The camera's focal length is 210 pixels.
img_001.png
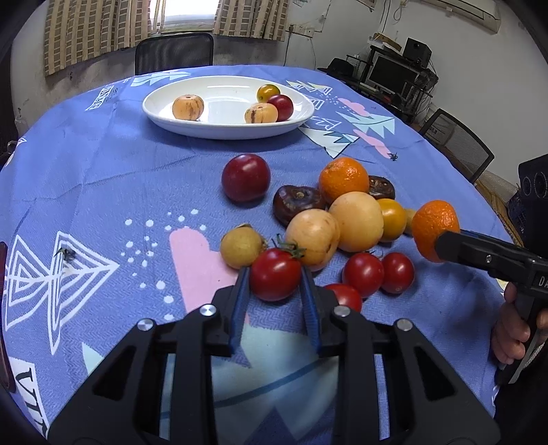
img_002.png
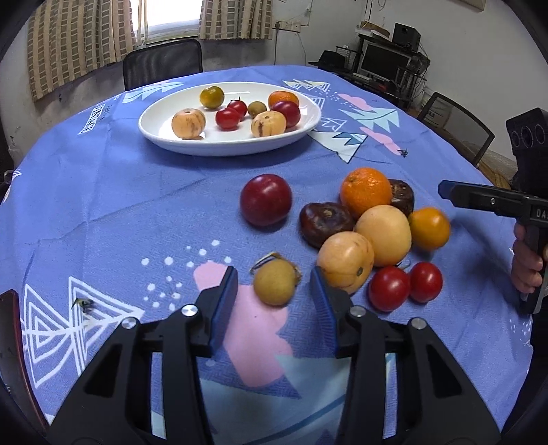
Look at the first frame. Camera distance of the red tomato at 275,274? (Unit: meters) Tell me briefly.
Close to 0.108 m.
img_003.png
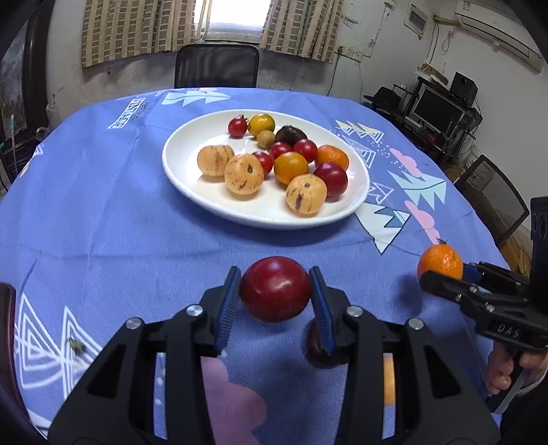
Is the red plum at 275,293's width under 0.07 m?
yes
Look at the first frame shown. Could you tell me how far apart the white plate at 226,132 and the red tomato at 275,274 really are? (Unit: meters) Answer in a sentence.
My estimate is 0.156 m.
